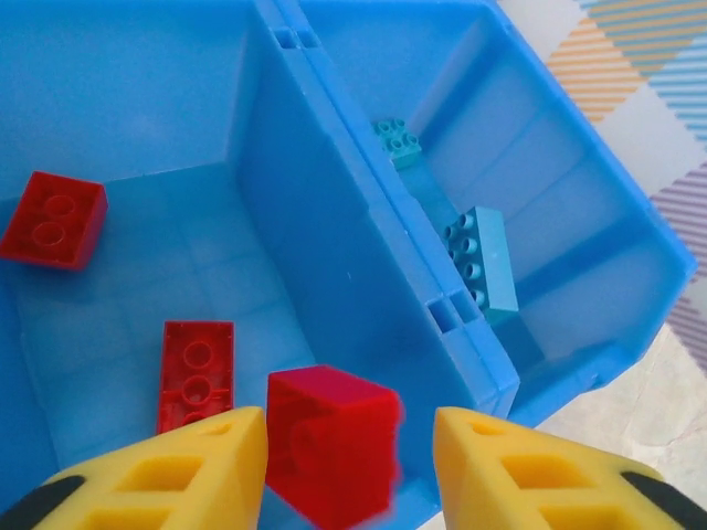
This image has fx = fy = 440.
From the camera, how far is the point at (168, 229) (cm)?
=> 24.6 cm
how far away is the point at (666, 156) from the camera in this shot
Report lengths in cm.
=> 39.4 cm
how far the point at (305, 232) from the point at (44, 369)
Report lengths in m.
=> 0.134 m
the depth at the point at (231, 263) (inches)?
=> 9.9 in
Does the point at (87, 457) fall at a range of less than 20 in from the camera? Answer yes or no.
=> yes
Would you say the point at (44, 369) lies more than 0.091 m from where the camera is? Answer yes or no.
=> yes
